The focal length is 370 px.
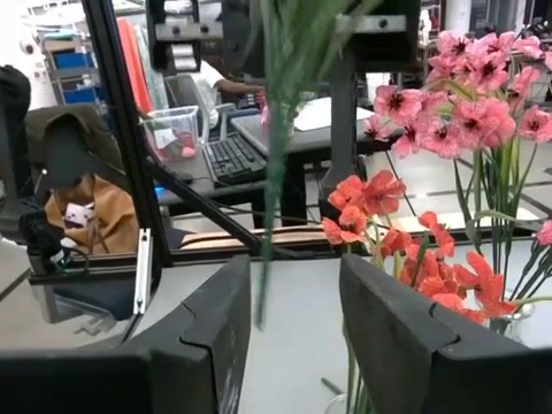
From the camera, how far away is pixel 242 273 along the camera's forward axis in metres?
0.089

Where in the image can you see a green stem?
(274, 175)

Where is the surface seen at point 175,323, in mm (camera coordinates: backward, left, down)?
(-64, 18, 20)

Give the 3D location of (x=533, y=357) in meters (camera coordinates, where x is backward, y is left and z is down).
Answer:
(-0.041, -0.028, 0.016)

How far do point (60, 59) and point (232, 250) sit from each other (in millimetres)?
3878

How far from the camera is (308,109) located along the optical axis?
1209 millimetres

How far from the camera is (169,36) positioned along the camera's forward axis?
0.257 meters

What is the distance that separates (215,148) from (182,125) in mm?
137

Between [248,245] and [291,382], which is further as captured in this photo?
[248,245]

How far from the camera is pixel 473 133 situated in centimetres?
26.1

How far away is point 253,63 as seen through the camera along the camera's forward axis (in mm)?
245

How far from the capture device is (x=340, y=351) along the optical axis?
49.4 centimetres

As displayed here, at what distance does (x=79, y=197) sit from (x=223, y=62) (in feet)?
4.529

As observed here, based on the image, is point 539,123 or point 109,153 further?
point 109,153

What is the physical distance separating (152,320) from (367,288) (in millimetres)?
575

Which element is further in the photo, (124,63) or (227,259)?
(227,259)

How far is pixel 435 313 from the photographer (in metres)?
0.071

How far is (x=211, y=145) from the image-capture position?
127.8 centimetres
